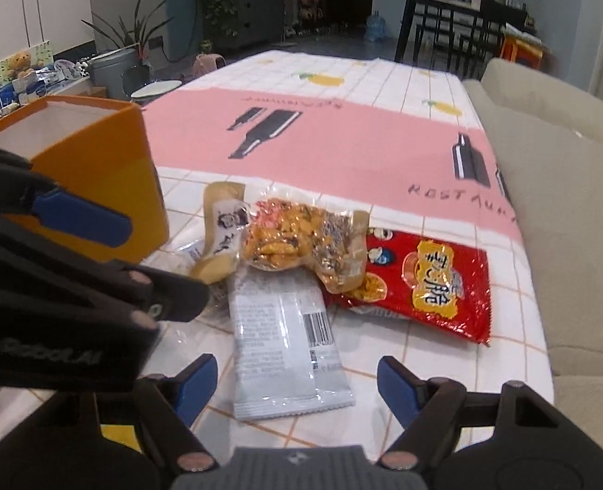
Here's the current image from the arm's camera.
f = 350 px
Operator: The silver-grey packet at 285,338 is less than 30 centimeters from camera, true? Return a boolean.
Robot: True
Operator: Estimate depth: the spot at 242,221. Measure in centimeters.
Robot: 21.0 centimeters.
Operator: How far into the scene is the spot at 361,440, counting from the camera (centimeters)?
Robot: 15.1 centimeters.
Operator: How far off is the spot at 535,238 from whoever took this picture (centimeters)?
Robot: 28.7 centimeters.
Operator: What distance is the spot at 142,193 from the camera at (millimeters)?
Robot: 225 millimeters.
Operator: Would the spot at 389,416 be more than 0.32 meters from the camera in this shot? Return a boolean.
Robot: False
